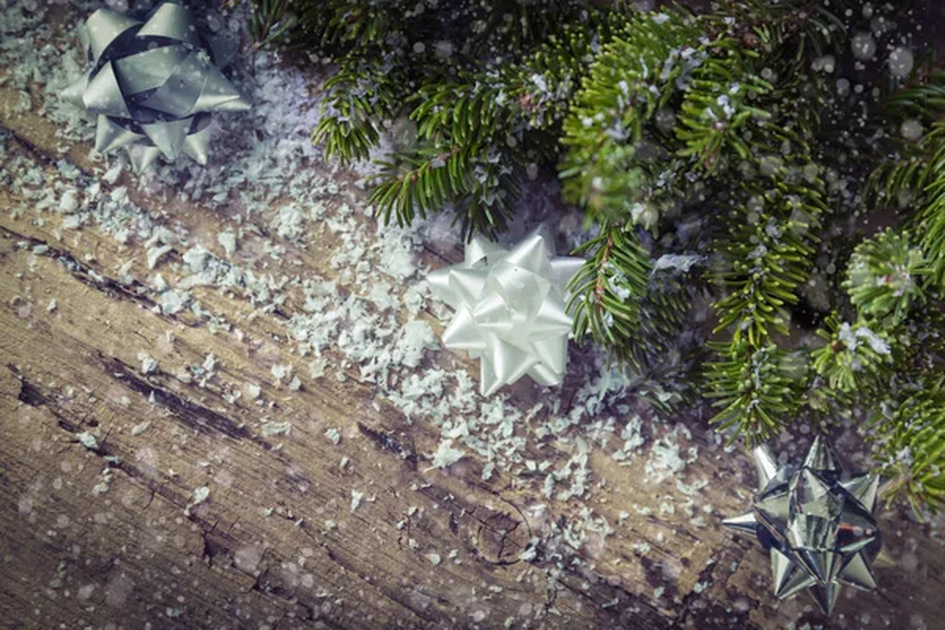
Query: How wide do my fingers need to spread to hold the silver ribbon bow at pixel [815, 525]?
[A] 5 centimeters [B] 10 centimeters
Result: [A]
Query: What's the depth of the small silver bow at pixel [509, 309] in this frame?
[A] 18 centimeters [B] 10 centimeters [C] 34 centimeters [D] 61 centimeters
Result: [C]
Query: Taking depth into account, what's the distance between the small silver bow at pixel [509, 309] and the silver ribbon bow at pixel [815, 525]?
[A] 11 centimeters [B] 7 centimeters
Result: [A]
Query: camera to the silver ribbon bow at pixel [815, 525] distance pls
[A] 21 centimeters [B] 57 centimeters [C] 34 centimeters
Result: [C]
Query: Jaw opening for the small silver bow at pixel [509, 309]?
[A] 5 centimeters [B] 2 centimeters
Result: [A]
